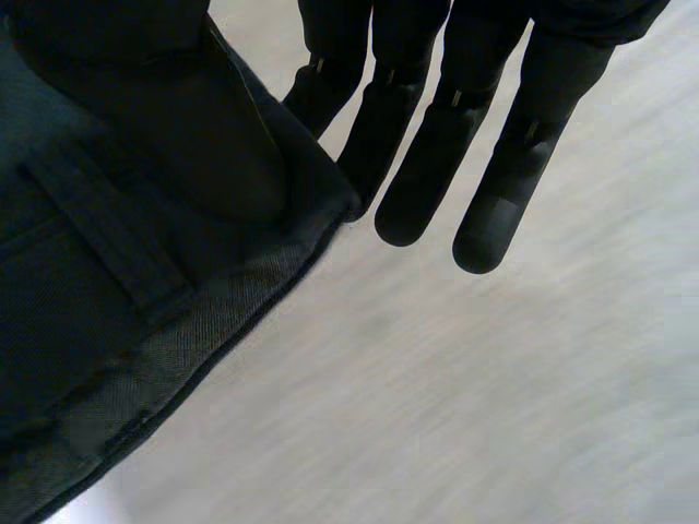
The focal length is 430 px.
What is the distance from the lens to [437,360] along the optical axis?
1.767 feet

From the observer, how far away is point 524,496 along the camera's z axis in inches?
19.75

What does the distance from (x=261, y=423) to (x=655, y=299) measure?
0.53 meters

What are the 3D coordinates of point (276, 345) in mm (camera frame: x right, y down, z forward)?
(-87, 110, 545)

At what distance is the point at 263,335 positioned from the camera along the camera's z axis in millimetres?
548

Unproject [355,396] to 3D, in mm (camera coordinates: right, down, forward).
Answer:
(12, 171, 530)

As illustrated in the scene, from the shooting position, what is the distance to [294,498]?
504mm

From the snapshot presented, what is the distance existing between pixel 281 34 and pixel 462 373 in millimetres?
554

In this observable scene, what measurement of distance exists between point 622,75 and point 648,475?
53.8 centimetres

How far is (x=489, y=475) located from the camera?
0.51 meters

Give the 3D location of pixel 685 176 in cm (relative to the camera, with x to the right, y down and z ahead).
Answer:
(46.8, -11.3, 58.7)

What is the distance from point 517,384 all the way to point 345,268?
0.848 feet

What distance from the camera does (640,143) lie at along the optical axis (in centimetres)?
59.9

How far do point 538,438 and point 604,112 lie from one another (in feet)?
1.50

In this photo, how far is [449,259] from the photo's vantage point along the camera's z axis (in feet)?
1.86

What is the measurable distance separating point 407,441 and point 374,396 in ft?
0.22

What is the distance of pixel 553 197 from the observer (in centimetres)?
58.7

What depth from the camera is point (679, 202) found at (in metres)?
0.58
